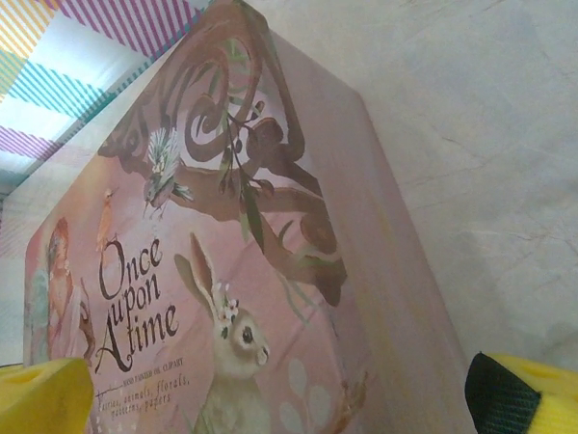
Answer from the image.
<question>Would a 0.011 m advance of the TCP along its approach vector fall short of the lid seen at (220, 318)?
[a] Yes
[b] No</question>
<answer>a</answer>
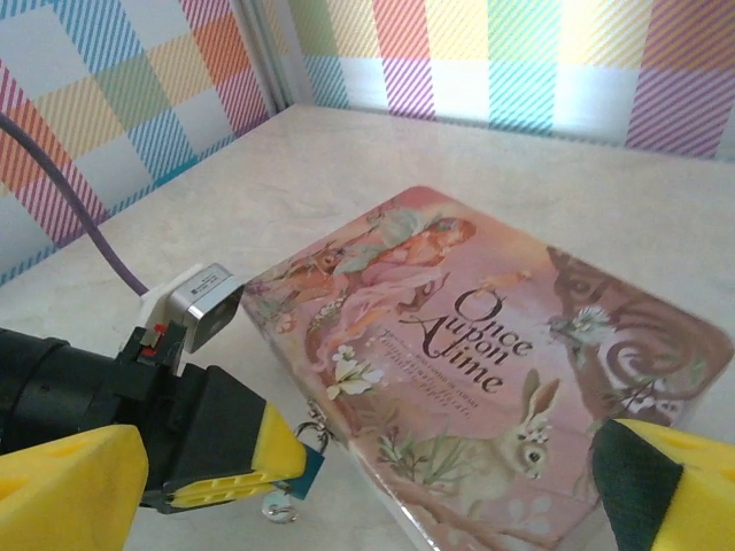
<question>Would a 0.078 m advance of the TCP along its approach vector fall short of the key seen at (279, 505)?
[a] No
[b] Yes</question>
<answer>b</answer>
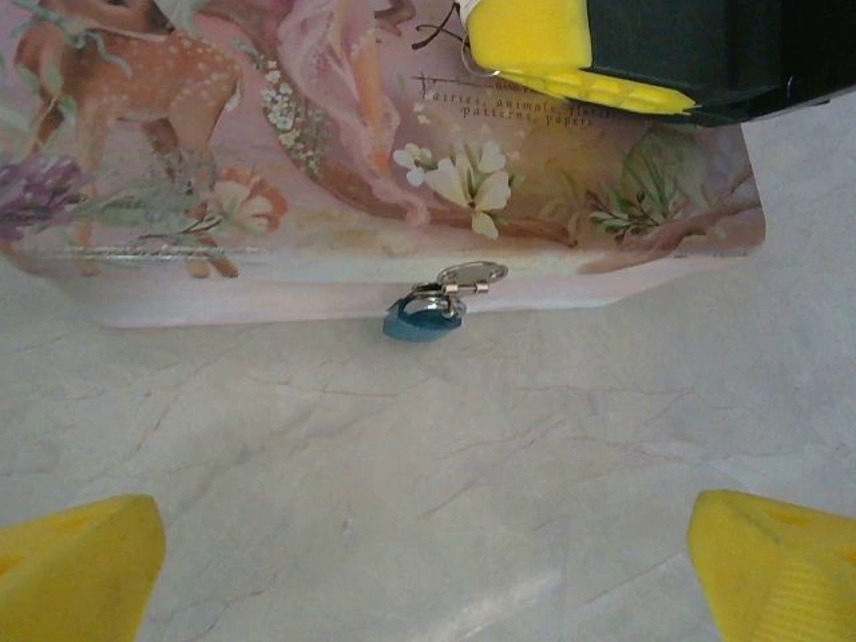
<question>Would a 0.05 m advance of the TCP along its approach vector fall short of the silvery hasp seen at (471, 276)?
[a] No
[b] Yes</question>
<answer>b</answer>
